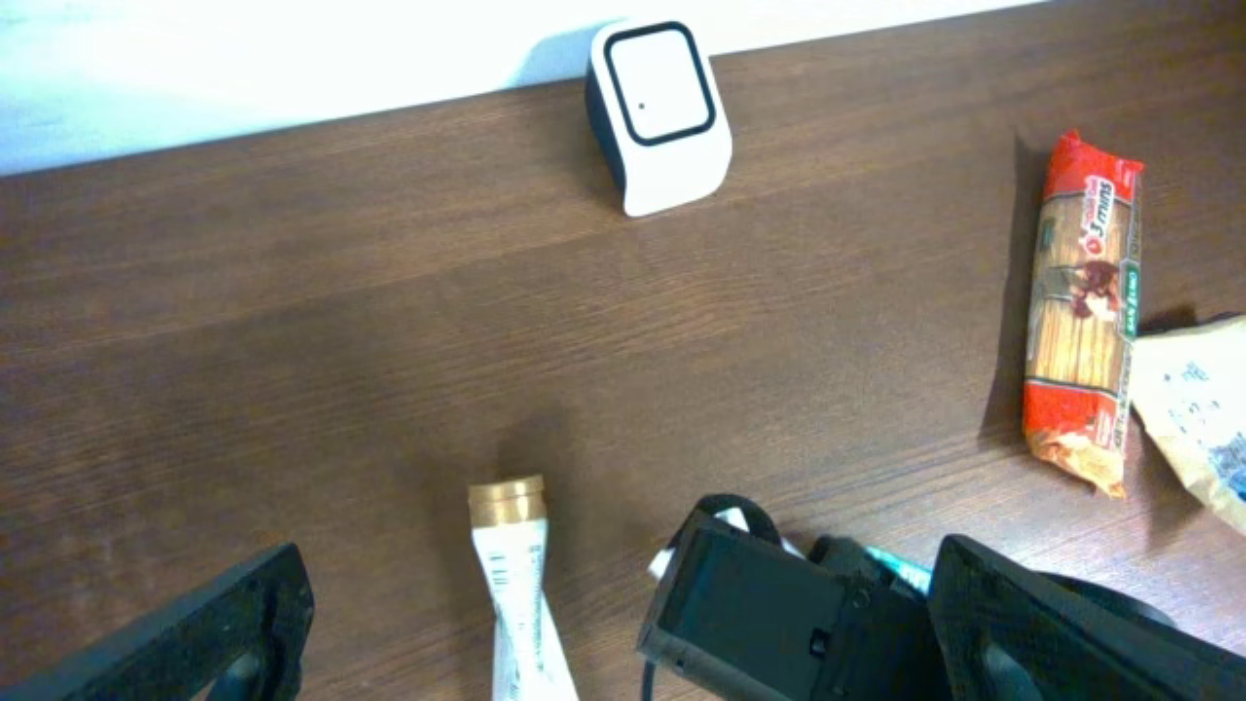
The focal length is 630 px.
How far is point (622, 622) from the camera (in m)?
0.429
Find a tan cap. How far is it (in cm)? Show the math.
Pixel: (503, 503)
Opposite edges: (469, 507), (542, 497)
Size in the image = sqrt((542 - 469)^2 + (507 - 497)^2) = 74 px
Real size: about 4.5 cm
Distance = focal length * real size / size in the image = 630 * 4.5 / 74 = 38.3 cm
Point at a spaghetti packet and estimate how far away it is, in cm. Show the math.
Pixel: (1087, 275)
Opposite edges: (1031, 309), (1138, 317)
Size in the image = sqrt((1138 - 1031)^2 + (317 - 309)^2) = 107 px
Real size: about 8.6 cm
Distance = focal length * real size / size in the image = 630 * 8.6 / 107 = 50.6 cm
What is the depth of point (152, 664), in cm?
6.7
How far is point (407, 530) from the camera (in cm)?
42.5
